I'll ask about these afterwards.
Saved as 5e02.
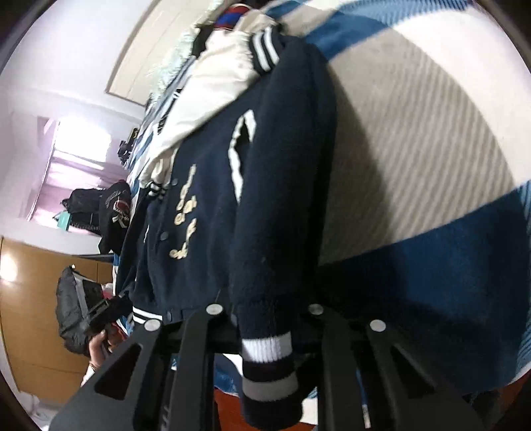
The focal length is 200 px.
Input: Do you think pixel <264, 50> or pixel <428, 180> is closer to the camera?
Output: pixel <428, 180>
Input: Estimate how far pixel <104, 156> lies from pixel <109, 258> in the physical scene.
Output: 2786 millimeters
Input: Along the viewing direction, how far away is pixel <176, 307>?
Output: 209 millimeters
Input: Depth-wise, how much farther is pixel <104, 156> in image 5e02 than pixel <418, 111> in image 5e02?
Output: 3135 millimeters
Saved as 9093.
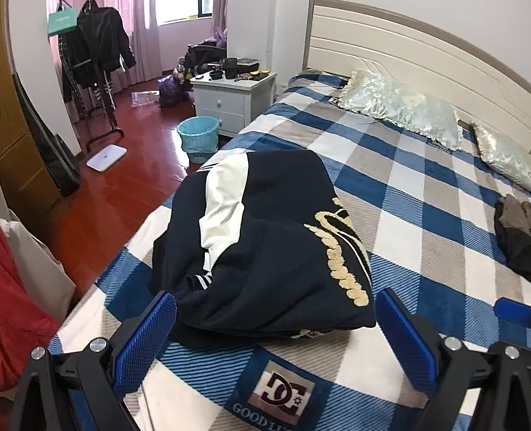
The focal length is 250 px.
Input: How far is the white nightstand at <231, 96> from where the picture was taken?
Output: 1435 millimeters
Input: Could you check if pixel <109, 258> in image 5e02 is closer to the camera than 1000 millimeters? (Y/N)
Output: N
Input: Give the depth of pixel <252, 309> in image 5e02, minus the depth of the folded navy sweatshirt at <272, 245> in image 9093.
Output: -220 millimeters
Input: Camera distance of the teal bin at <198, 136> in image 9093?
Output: 1384 millimeters
